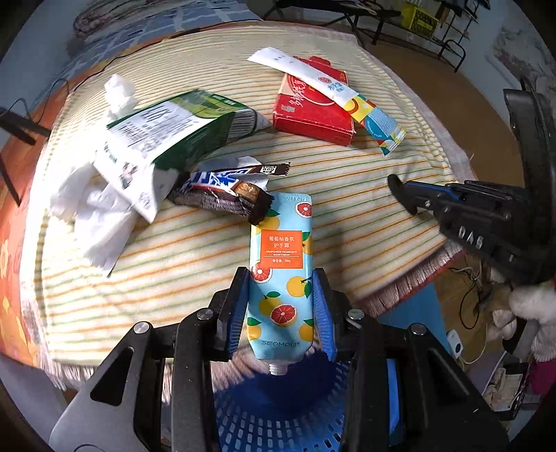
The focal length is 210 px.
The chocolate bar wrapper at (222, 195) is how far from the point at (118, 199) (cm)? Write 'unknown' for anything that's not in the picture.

9.1

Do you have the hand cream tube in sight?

Yes

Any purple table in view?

No

